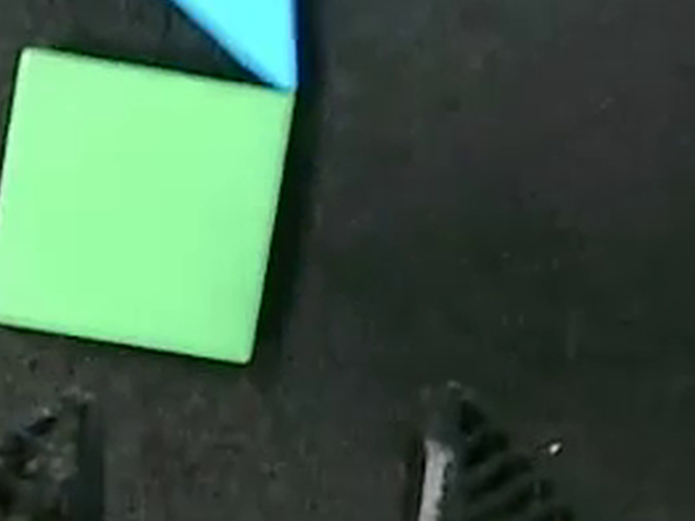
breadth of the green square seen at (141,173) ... 3.5 centimetres.
